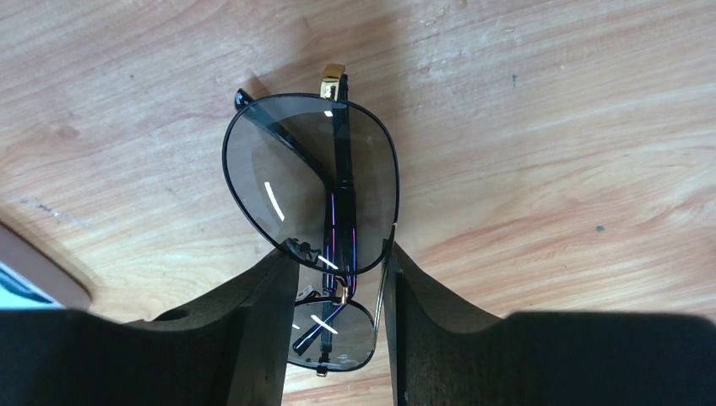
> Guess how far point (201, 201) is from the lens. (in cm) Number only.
14.8
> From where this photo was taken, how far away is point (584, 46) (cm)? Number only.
11.3
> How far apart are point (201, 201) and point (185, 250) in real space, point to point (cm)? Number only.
3.1
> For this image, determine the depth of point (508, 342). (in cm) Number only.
3.4
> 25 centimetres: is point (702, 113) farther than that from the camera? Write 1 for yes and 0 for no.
0
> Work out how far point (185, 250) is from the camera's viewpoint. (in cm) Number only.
16.4
